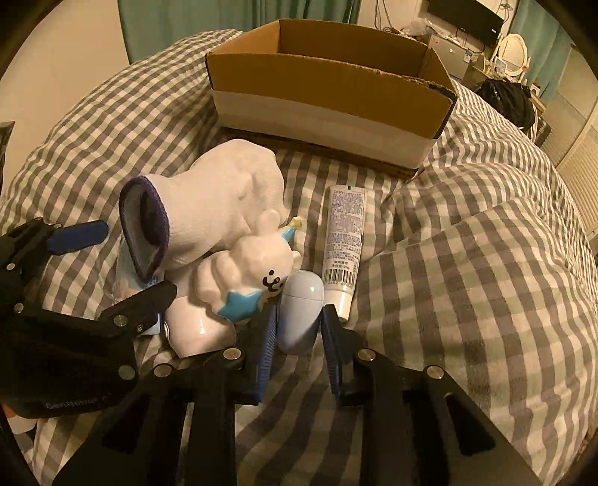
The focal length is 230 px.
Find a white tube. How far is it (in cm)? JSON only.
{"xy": [347, 199], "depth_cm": 18.5}
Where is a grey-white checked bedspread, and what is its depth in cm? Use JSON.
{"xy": [478, 279], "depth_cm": 8.9}
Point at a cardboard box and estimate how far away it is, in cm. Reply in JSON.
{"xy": [358, 90], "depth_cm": 14.0}
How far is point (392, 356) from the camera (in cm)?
8.9
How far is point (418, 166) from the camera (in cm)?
19.2
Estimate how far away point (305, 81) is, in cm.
14.5
